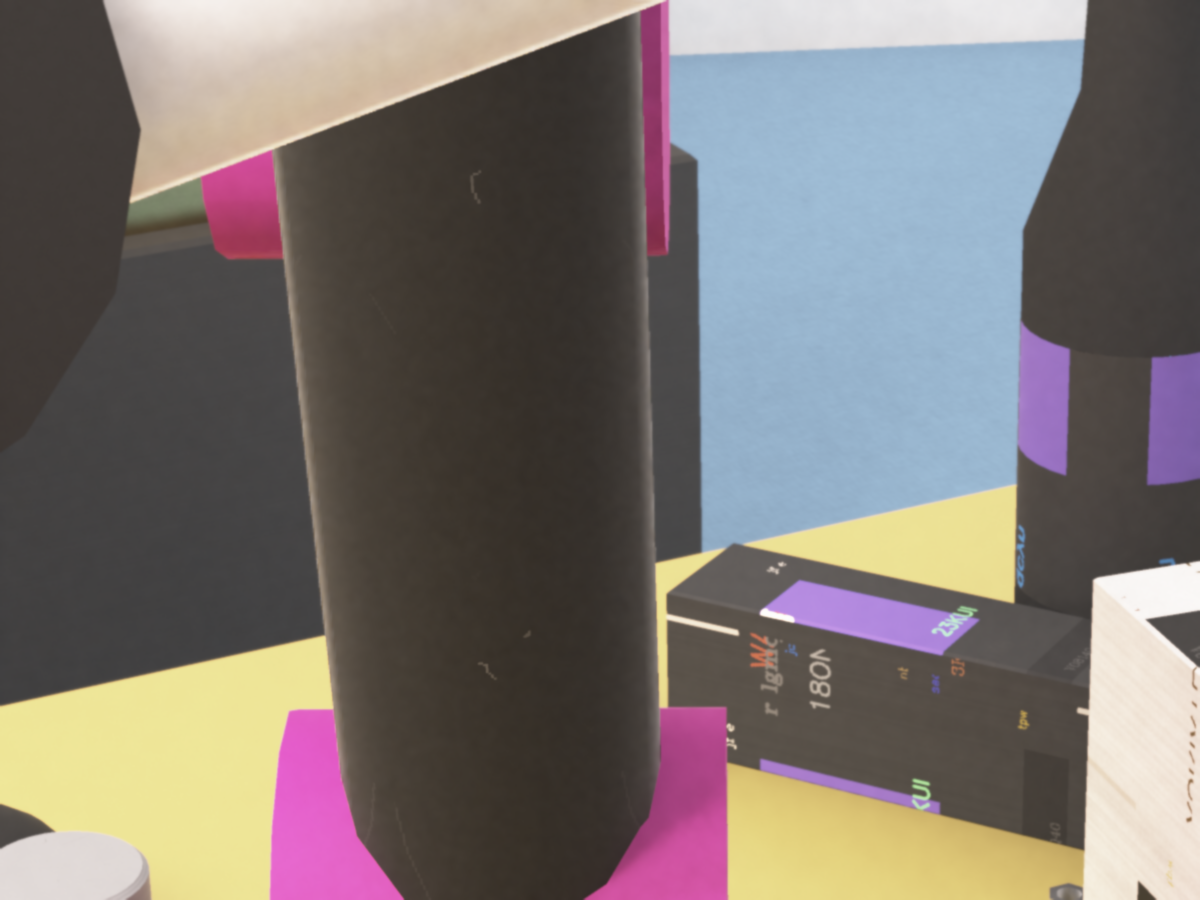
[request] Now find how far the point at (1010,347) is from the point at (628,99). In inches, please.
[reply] 115.7
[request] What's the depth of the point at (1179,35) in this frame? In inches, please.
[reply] 37.3
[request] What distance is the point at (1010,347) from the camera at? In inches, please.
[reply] 134.5
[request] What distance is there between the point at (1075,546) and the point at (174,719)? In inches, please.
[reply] 10.0
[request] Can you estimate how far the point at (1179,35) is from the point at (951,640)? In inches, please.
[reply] 6.5
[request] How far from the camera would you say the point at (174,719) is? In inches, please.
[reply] 40.9
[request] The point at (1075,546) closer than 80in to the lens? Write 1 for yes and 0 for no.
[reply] 1
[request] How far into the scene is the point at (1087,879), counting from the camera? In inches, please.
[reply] 35.6
